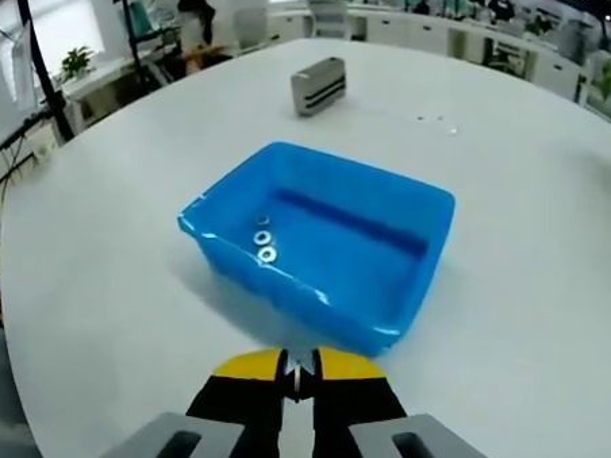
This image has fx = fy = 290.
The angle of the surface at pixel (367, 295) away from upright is 90 deg.
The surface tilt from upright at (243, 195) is 5 deg.
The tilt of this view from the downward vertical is 43 deg.
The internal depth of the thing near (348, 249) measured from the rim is 2.1 inches.
